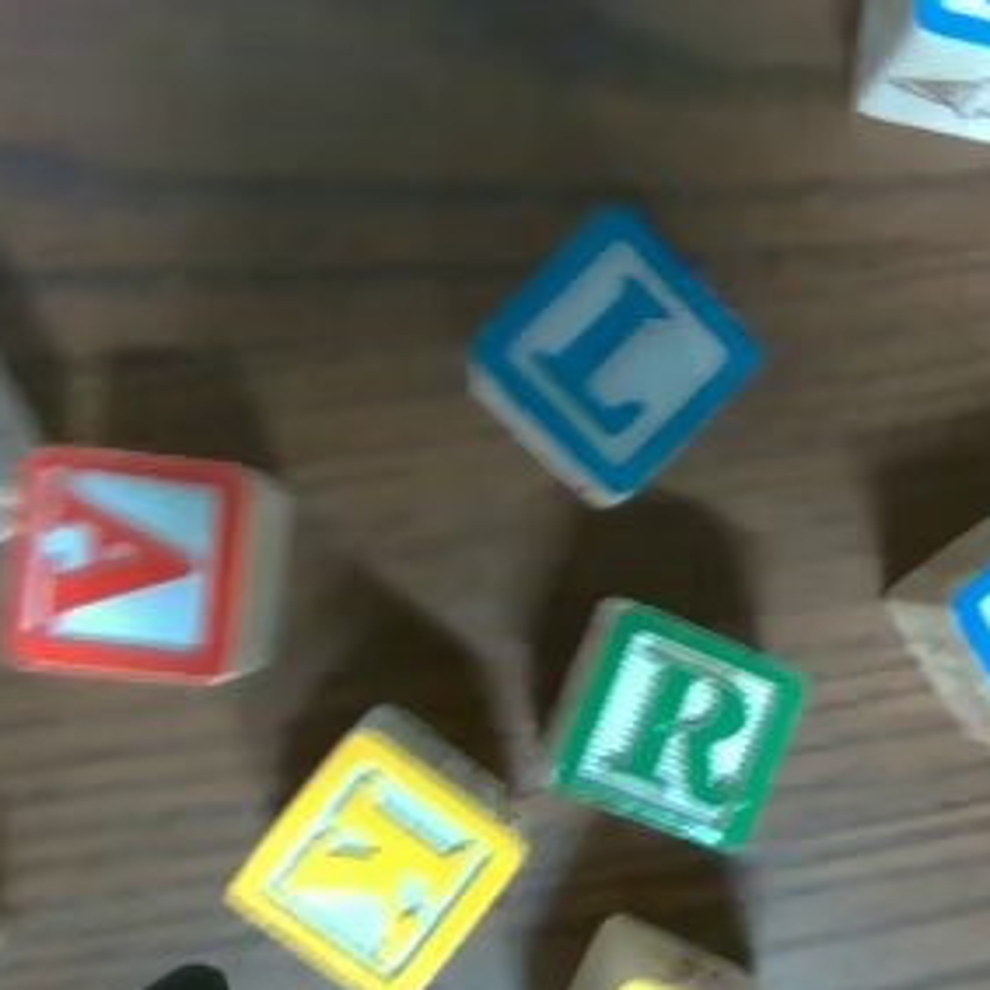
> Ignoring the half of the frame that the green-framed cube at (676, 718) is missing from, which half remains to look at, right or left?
right
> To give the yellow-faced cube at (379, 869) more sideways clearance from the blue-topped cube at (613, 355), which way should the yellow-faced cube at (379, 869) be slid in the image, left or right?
left
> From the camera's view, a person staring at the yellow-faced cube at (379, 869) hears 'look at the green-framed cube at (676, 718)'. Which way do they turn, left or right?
right
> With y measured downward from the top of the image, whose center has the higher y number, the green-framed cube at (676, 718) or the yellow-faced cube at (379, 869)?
the yellow-faced cube
